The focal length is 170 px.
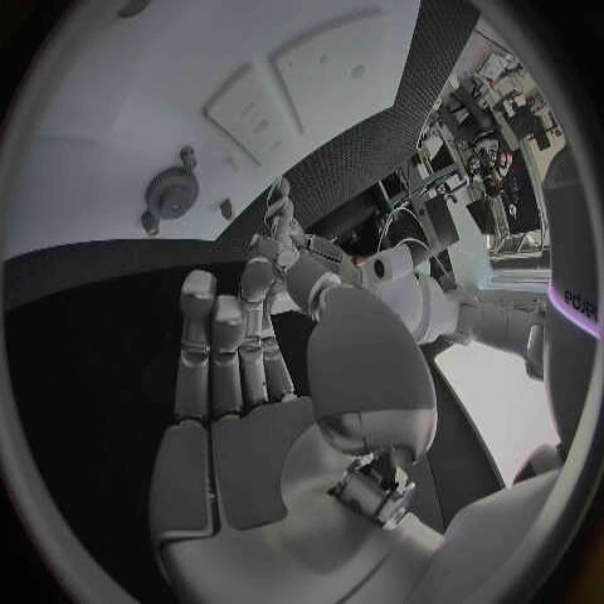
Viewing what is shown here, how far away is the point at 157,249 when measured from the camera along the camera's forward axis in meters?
0.22

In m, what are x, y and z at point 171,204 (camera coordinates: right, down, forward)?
(-0.133, -0.082, 0.139)

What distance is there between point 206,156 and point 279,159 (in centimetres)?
10.9

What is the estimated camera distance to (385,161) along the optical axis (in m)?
0.39

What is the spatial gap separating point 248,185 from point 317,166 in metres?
0.14

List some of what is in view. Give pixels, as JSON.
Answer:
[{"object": "board", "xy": [151, 88]}]

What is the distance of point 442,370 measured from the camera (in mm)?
1622

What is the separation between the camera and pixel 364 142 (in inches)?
10.48

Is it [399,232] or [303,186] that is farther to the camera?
[399,232]

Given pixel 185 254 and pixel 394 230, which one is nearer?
pixel 185 254

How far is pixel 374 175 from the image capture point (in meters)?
0.46

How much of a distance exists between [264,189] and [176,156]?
6.58 inches

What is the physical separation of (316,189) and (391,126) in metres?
0.21

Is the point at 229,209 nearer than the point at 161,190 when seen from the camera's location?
No

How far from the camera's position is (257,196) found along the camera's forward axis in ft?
0.90

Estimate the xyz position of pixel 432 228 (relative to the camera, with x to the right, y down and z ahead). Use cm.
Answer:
(90.2, -39.0, 87.9)

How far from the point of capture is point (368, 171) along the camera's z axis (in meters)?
0.41

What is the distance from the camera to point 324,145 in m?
0.23
